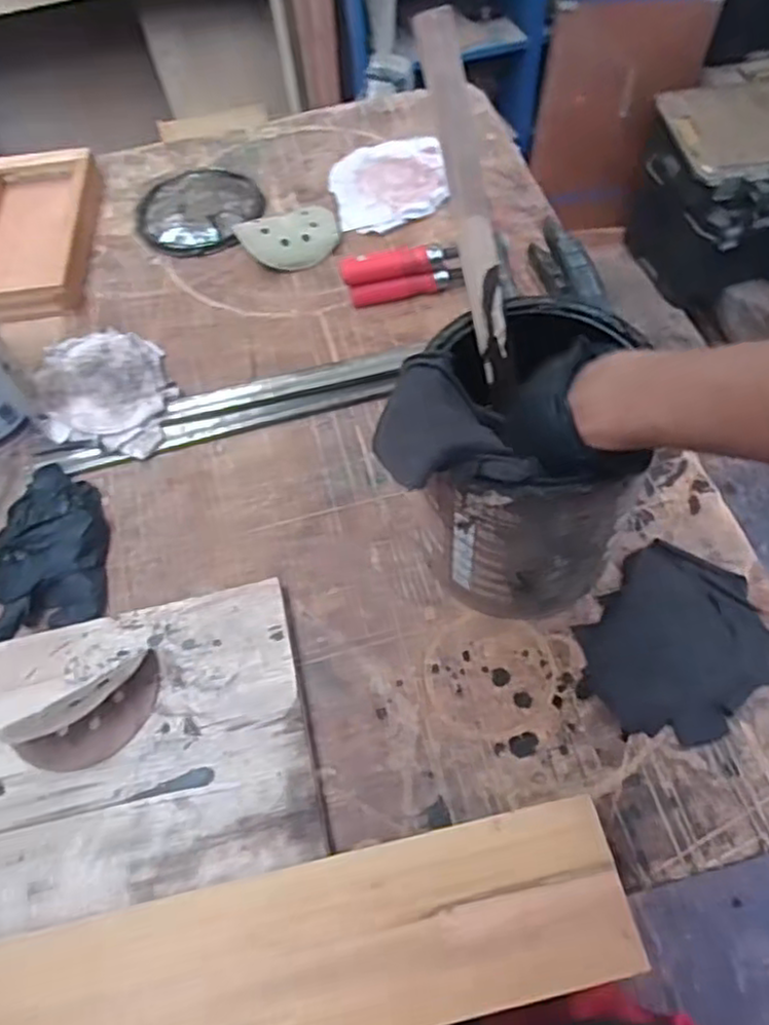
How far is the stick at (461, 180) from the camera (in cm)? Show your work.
Endpoints: (431, 9), (505, 399)
Actual span ≈ 25.7 cm
Span in the image = √((505 - 431)² + (399 - 9)²) = 397 px
Focal length ≈ 710 px
Depth = focal length · actual span / span in the image = 710 · 25.7 / 397 = 46.0 cm
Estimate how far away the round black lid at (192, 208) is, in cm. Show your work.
Endpoints: (139, 234), (261, 189)
Actual span ≈ 15.8 cm
Span in the image = √((261 - 139)² + (234 - 189)²) = 130 px
Depth = focal length · actual span / span in the image = 710 · 15.8 / 130 = 86.3 cm
